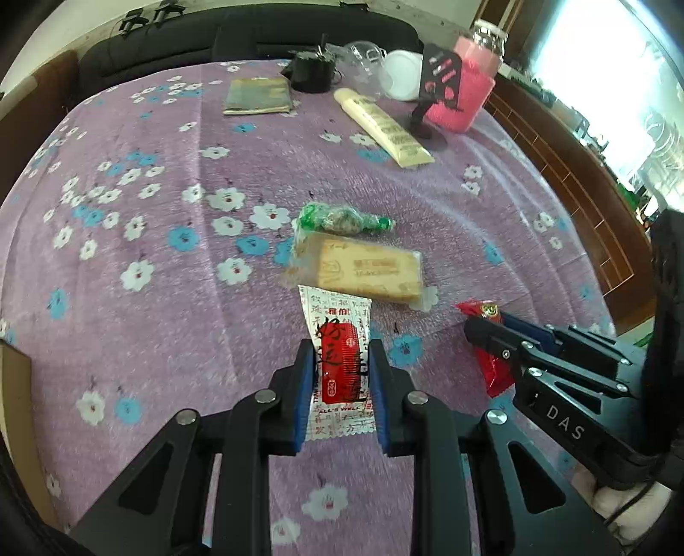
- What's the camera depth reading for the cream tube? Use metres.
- 0.237 m
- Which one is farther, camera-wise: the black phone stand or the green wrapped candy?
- The black phone stand
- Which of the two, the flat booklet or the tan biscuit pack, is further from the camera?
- The flat booklet
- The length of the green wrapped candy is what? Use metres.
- 0.068 m
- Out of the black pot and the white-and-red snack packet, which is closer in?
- The white-and-red snack packet
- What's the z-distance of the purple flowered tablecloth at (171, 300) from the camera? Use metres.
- 0.134 m
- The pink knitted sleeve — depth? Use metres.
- 0.250 m
